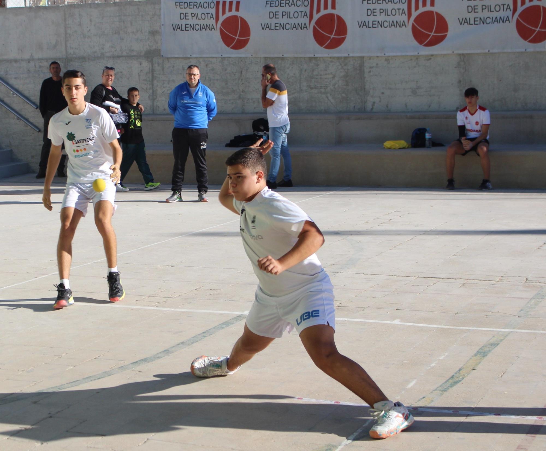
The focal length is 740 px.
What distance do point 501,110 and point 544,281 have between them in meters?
8.48

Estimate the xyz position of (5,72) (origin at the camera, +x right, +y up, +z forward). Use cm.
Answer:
(-614, 350, 1686)

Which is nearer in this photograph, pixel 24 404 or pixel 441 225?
pixel 24 404

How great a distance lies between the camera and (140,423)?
3.84 metres

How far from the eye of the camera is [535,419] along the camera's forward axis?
372 cm

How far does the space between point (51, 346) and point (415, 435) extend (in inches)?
107

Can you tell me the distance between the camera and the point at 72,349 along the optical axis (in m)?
5.05

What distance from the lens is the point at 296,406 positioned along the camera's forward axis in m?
4.01

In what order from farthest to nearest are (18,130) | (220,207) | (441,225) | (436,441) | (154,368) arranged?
(18,130) → (220,207) → (441,225) → (154,368) → (436,441)

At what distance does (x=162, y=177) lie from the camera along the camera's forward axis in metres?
14.8

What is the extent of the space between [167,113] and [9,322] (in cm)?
1080

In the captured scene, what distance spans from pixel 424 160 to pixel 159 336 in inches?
349

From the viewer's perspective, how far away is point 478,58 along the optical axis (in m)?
14.2

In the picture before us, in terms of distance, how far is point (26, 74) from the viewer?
16656 millimetres

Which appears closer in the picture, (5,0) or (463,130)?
(463,130)

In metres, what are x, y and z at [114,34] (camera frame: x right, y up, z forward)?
(-3.48, 4.17, 16.11)

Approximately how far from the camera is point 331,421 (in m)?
3.80

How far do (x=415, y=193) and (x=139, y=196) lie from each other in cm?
473

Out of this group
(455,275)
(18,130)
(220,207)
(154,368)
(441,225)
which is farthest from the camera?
(18,130)

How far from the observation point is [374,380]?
4344 mm

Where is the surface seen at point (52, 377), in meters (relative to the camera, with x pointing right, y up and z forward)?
(-1.36, -0.93, 4.54)

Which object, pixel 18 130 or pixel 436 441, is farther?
pixel 18 130

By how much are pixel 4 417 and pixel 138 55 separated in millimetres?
13064
